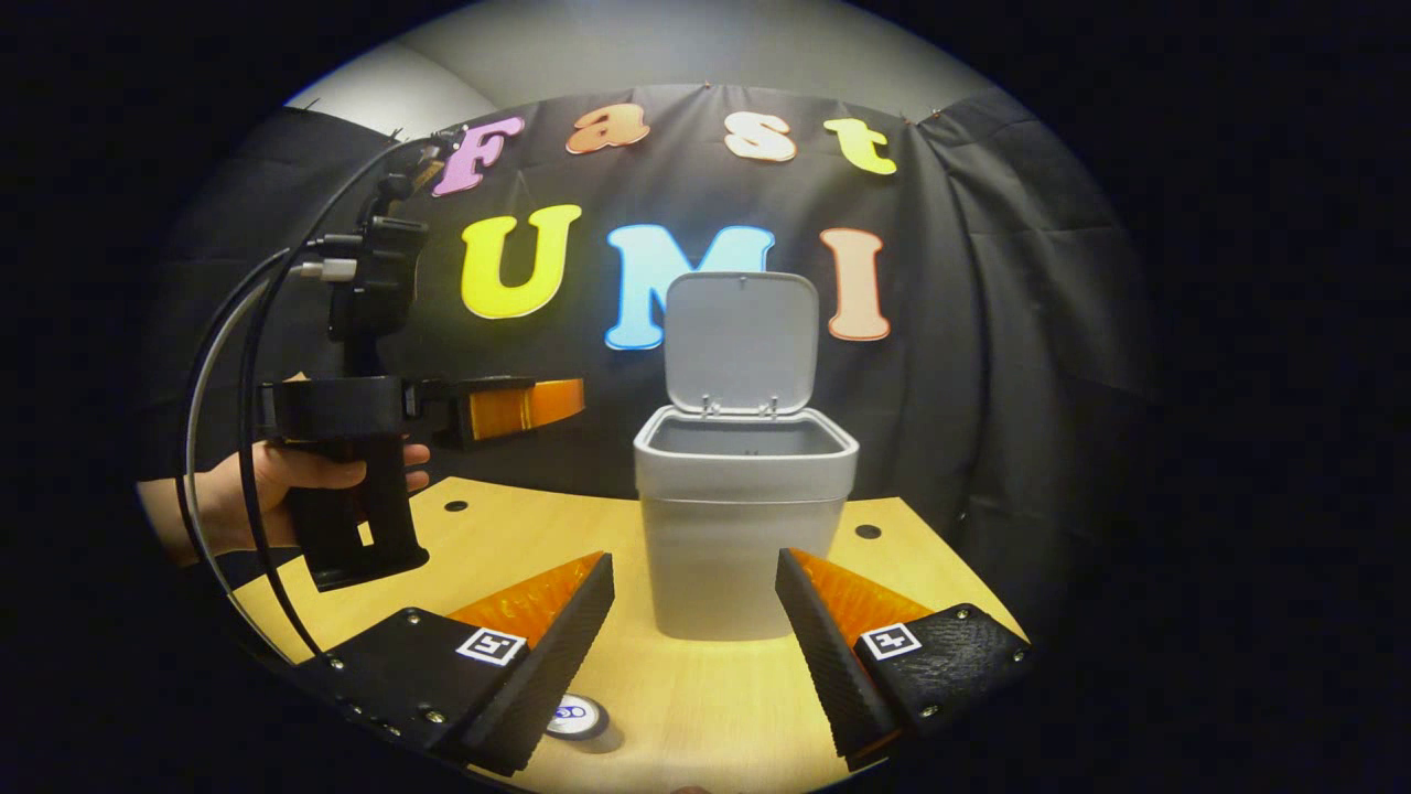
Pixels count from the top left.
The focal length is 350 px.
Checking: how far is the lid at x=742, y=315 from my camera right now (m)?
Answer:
0.445 meters.
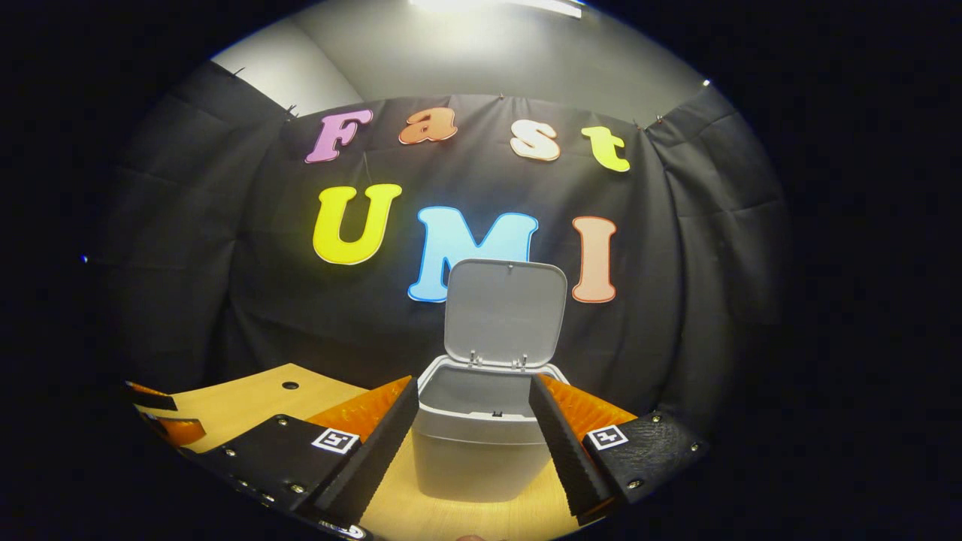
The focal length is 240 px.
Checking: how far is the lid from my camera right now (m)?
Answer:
0.400 meters.
